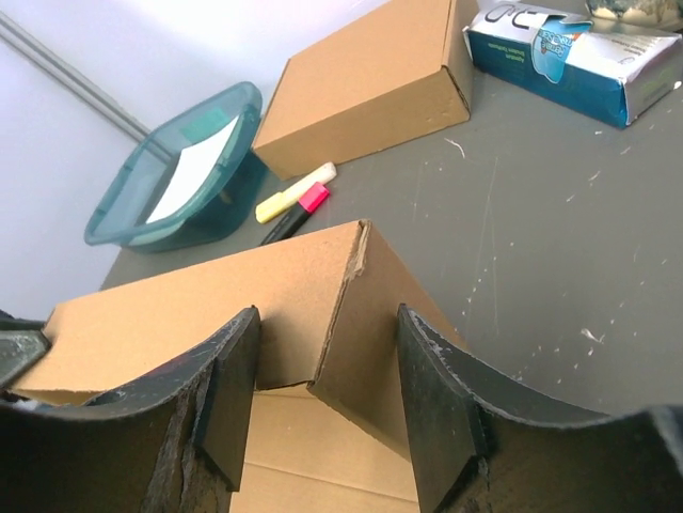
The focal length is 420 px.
whether the spot at (388, 497) is farther from the viewer than the spot at (385, 143)
No
I'd like the distance from the camera to the spot at (49, 133). (Unit: centimetres) Leave out the unit.
74.9
am i right that the spot at (208, 32) is further from camera than the spot at (608, 80)
Yes
What's the camera depth reading for the spot at (132, 300) in centimetres? Leave out the unit.
21.6
